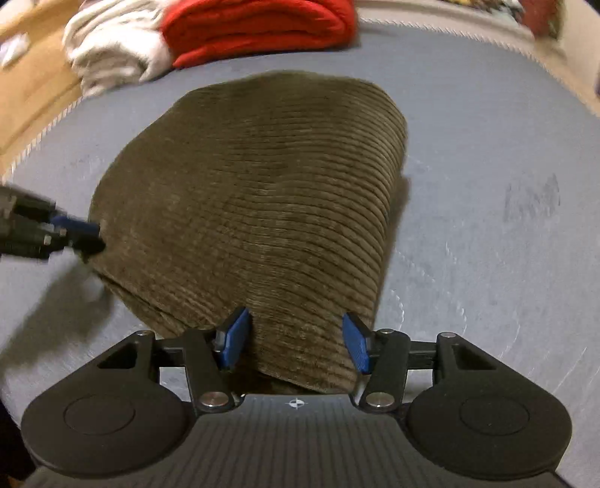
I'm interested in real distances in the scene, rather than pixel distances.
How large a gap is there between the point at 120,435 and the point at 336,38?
0.85m

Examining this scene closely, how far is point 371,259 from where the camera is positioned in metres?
0.15

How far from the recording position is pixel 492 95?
0.46 metres

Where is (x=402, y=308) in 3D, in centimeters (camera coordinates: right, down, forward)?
(9.1, 4.9, 23.0)

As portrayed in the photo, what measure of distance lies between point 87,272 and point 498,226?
51.0 cm

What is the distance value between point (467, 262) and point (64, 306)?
1.555ft

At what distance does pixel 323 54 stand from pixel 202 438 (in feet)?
2.71

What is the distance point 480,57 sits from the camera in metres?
0.64

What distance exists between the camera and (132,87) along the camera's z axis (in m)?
0.76

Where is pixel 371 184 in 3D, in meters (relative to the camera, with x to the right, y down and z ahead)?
(0.046, -0.042, 0.169)

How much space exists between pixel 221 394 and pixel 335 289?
0.312 ft

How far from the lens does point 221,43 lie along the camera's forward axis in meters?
0.67

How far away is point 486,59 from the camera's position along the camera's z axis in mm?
628

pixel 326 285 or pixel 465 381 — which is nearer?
pixel 465 381

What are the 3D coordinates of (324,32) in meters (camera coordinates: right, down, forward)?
(0.073, -0.589, 0.585)

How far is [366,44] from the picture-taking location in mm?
687

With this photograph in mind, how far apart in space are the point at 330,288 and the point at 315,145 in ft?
0.33

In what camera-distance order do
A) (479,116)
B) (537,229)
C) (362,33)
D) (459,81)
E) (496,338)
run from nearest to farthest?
(496,338) < (537,229) < (479,116) < (459,81) < (362,33)

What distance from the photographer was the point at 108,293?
270 millimetres

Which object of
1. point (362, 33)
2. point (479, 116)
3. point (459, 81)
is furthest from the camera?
point (362, 33)

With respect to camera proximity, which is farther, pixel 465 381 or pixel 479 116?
pixel 479 116

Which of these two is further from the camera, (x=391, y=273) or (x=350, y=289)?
(x=391, y=273)

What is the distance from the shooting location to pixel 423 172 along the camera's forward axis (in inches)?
12.66
